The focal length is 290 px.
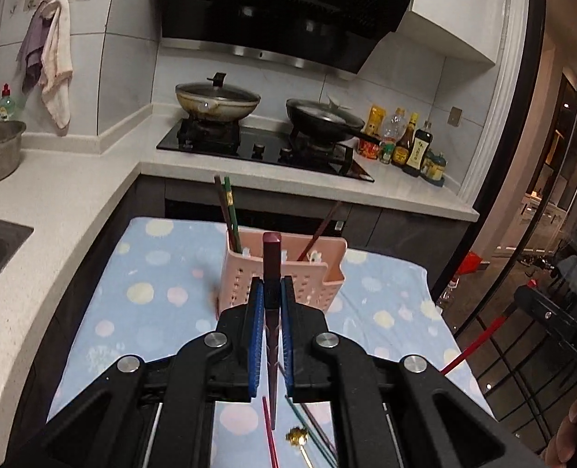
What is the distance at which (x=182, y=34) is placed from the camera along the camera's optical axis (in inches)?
35.60

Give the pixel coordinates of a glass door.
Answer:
(571, 187)

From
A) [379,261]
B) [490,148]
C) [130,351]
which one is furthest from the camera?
[490,148]

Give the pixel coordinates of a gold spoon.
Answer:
[310,459]

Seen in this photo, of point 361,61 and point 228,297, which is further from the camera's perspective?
point 361,61

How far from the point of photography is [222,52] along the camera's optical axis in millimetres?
1050

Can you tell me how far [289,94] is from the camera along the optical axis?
1.22 metres

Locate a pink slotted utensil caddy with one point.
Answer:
[299,274]

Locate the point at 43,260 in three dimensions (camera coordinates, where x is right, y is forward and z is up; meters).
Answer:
(-0.384, 0.326, -0.053)

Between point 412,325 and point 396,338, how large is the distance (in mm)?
62

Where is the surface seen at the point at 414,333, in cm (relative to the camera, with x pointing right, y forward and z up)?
(25.1, 50.6, -20.2)

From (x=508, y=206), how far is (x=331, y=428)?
243.2 centimetres

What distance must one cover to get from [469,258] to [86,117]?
73.91 inches

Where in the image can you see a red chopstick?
(272, 457)

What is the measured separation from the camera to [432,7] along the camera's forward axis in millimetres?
706

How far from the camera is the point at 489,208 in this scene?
1.09 meters

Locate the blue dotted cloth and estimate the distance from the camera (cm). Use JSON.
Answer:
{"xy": [160, 289], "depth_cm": 44.1}

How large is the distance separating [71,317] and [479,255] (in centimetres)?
272.9

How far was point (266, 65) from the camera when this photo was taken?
1119mm

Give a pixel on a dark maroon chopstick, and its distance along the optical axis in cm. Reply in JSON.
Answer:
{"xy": [272, 262], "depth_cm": 11.0}

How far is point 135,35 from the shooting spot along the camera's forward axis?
68.1 centimetres

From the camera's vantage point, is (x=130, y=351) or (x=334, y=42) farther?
(x=334, y=42)

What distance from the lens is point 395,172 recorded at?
1207mm
